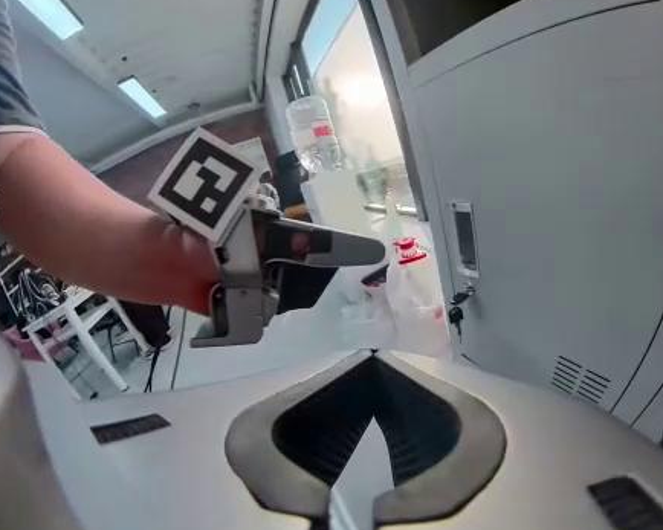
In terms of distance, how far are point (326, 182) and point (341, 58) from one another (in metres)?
1.34

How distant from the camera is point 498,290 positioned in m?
0.24

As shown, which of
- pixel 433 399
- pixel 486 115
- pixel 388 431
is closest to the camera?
pixel 433 399

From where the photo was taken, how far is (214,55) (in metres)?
2.27

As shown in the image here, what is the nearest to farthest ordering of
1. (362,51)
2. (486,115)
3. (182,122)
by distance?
(486,115) < (362,51) < (182,122)

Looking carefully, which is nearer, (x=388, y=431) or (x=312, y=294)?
(x=388, y=431)

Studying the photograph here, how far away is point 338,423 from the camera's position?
9.2cm

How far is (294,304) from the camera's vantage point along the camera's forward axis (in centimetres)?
24.7

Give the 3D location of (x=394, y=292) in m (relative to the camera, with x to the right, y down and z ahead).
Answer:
(0.254, 0.116, 0.919)

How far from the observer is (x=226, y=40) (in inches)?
80.49

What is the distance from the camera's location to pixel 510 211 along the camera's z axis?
0.581 ft

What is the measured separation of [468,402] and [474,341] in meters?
0.35

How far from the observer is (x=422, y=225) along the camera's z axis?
4.721 ft

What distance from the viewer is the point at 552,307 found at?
17.3 cm

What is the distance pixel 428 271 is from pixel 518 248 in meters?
0.64

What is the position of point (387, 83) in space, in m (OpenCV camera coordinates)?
(0.293, -1.085, 1.099)

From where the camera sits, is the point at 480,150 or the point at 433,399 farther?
the point at 480,150

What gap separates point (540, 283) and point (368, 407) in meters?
0.21

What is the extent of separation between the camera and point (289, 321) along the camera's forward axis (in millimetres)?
1736

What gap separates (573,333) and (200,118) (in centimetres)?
501.4

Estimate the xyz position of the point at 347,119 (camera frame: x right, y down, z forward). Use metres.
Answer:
(0.112, -1.415, 1.999)

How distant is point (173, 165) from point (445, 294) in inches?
15.33
